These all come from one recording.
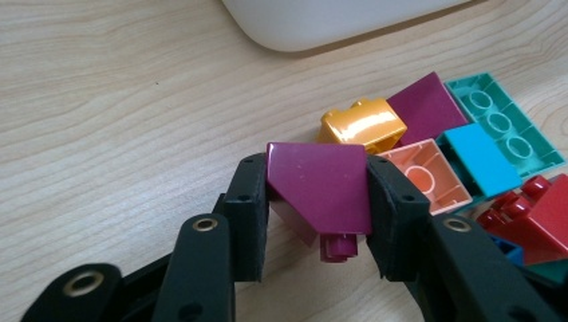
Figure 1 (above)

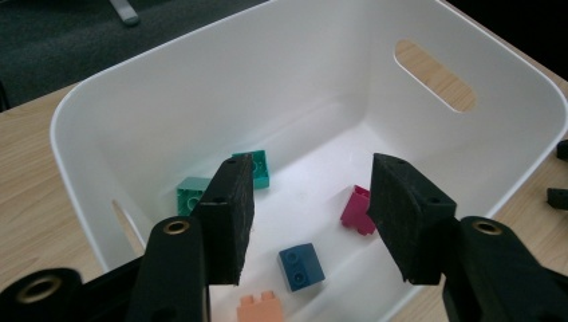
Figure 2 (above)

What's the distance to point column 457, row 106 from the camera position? 35.8 cm
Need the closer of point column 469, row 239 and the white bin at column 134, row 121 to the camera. Point column 469, row 239
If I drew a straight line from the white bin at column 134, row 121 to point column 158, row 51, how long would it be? 5.2 cm
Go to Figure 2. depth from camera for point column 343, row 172 30.1 cm
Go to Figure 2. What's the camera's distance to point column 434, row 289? 25.8 cm
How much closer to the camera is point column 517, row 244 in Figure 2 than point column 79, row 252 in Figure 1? 5.5 cm
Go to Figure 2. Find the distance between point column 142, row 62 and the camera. 16.8 cm
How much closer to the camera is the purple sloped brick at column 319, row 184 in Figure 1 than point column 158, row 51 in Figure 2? 7.9 cm
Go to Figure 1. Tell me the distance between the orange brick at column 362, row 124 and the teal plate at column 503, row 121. 9.4 cm
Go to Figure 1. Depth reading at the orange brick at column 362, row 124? 12.1 cm
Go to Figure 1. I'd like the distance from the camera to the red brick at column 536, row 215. 10.9 cm
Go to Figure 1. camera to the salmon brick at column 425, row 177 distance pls 12.6 cm
